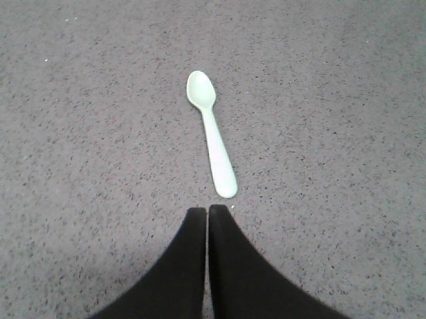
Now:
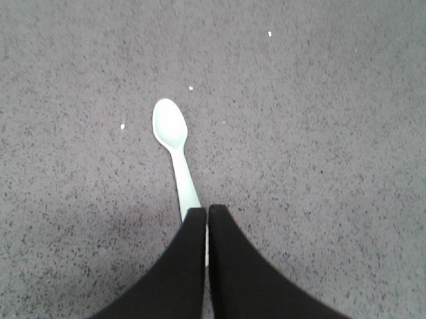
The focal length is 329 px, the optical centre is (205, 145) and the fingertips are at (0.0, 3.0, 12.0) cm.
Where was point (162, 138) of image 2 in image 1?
[194, 100]
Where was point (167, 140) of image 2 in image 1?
[198, 102]
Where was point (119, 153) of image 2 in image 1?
[158, 111]
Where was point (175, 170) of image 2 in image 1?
[205, 126]
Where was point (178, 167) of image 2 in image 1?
[207, 123]
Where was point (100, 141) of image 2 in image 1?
[144, 103]
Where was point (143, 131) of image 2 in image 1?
[178, 97]
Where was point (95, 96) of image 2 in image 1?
[140, 70]
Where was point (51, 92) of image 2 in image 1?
[106, 65]
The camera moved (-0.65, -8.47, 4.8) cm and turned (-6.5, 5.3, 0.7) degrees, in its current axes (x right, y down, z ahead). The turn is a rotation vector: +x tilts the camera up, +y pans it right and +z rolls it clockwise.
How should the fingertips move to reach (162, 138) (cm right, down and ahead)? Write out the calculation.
In image 1: (194, 100)
Lens distortion: small
Corrected for the turn = (194, 100) rotated by (6.5, -5.3, -0.7) degrees = (162, 61)
Disparity in y = 61 - 138 = -77 px
Pixels from centre = 61 - 145 = -84 px
Depth = (focal length * move down - pixels from centre * move ahead) / disparity = (329 * (-8.47) - (-84) * 4.8) / (-77) = (-2786.63 - (-403.2)) / (-77) = -2383.43 / (-77) = 31.0 cm
Right of the camera = (x - centre x) * depth / focal length = (162 - 205) * 31.0 / 329 = -4.1 cm
Down from the camera = (y - centre y) * depth / focal length = (138 - 145) * 31.0 / 329 = -0.7 cm
From the fingertips = (right, down, depth) - fingertips = (-4.1, -0.7, 31.0) - (0.0, 3.0, 12.0) = (-4.1, -3.7, 19.0) cm
Between the fingers? no
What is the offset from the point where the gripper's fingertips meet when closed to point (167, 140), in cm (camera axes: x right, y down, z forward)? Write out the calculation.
In image 1: (198, 102)
Lens distortion: small
Corrected for the turn = (198, 102) rotated by (6.5, -5.3, -0.7) degrees = (166, 63)
Disparity in y = 63 - 140 = -77 px
Pixels from centre = 63 - 145 = -82 px
Depth = (focal length * move down - pixels from centre * move ahead) / disparity = (329 * (-8.47) - (-82) * 4.8) / (-77) = (-2786.63 - (-393.6)) / (-77) = -2393.03 / (-77) = 31.1 cm
Right of the camera = (x - centre x) * depth / focal length = (167 - 205) * 31.1 / 329 = -3.6 cm
Down from the camera = (y - centre y) * depth / focal length = (140 - 145) * 31.1 / 329 = -0.5 cm
From the fingertips = (right, down, depth) - fingertips = (-3.6, -0.5, 31.1) - (0.0, 3.0, 12.0) = (-3.6, -3.5, 19.1) cm
Between the fingers? no
